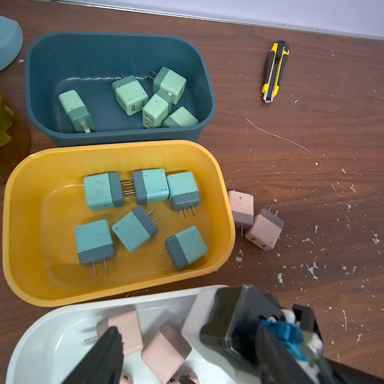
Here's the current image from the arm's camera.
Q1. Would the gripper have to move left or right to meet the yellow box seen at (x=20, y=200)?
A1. left

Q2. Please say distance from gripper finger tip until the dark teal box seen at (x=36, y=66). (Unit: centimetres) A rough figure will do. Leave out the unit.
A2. 36

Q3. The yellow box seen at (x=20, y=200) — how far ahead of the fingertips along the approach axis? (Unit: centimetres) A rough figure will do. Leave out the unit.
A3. 16

